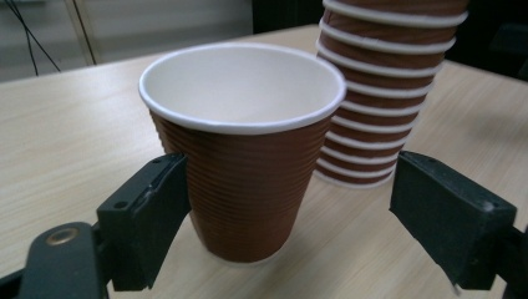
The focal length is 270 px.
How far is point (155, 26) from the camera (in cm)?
133.2
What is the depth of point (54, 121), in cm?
27.8
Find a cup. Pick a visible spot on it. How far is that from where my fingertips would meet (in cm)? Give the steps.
Where the fingertips would meet: pixel (287, 167), depth: about 11.4 cm
Cup: pixel (243, 99), depth: about 17.1 cm
Ahead = object depth - fingertip depth = 17.1 - 11.4 = 5.7 cm
Right of the fingertips: about -2.3 cm
Down from the fingertips: about -4.0 cm
Total distance = sqrt(ahead^2 + right^2 + down^2) = sqrt(5.7^2 + (-2.3)^2 + (-4.0)^2) = 7.3 cm
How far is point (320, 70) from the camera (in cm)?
14.3
